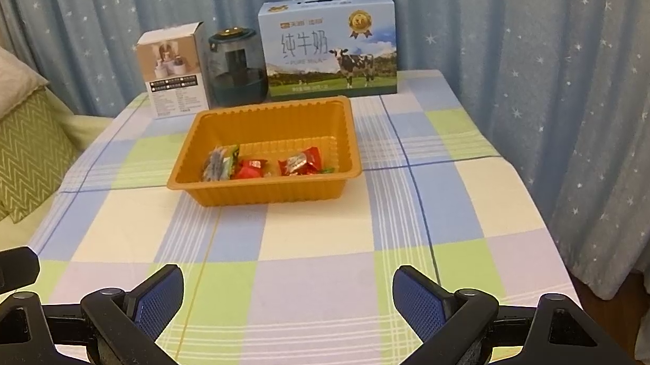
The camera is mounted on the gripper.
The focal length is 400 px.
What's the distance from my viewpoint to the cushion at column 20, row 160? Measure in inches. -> The z-distance from the camera to the cushion at column 20, row 160 is 46.9in.
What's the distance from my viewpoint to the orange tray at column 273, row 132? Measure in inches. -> The z-distance from the camera to the orange tray at column 273, row 132 is 27.9in.
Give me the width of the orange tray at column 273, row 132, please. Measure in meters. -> Edge to edge, the orange tray at column 273, row 132 spans 0.276m.
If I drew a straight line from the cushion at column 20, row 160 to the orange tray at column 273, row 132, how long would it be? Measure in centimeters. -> The segment joining the cushion at column 20, row 160 and the orange tray at column 273, row 132 has a length of 105.5cm.
